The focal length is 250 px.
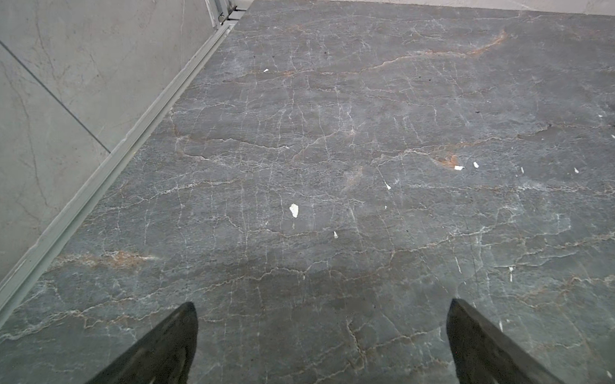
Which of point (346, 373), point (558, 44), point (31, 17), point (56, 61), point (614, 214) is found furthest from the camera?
point (558, 44)

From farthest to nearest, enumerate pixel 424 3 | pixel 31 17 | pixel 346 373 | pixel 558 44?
pixel 424 3 > pixel 558 44 > pixel 31 17 > pixel 346 373

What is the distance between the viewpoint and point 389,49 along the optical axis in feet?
0.911

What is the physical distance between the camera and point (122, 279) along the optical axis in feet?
0.555

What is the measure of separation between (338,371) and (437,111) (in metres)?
0.205

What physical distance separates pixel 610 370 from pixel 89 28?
451 mm

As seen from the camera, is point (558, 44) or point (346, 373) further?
point (558, 44)

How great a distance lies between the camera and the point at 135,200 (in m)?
0.200

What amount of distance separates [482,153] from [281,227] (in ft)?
0.550

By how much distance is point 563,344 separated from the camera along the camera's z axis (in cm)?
12.7

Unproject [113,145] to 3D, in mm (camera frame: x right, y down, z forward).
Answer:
(-219, -50, 297)

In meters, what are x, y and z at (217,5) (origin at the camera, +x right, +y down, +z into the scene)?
(-0.145, -0.285, 0.402)

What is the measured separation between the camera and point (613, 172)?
0.172 meters

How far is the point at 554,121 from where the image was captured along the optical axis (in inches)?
7.93

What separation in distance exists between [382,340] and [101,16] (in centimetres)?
36.8

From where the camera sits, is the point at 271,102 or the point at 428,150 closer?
the point at 428,150

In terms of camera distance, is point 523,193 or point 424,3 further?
point 424,3

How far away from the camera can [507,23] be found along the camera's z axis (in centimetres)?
28.7

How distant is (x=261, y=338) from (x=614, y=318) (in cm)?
19.2

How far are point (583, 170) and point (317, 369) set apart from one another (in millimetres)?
231

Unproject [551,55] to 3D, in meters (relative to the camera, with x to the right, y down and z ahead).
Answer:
(0.268, -0.140, 0.249)

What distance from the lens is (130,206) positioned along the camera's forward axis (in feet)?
0.648

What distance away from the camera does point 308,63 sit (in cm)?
27.5
